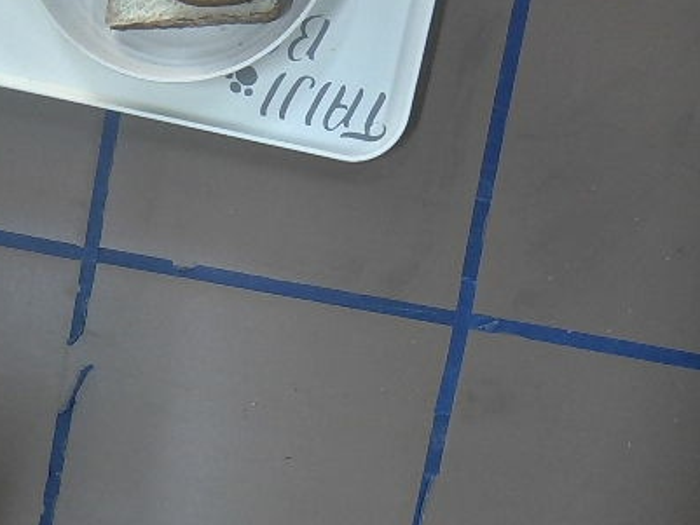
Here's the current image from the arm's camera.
sensor-to-point at column 222, row 49 distance (millimeters): 525
the point at column 620, row 166 camera distance (millimeters): 518
the point at column 98, row 231 distance from lens (millimeters): 526
point-to-point distance the point at column 203, row 81–the point at column 98, row 231 (millimeters): 118
depth of the point at column 374, row 492 (millimeters): 522
viewer distance to the point at column 203, row 81 (millimeters): 526
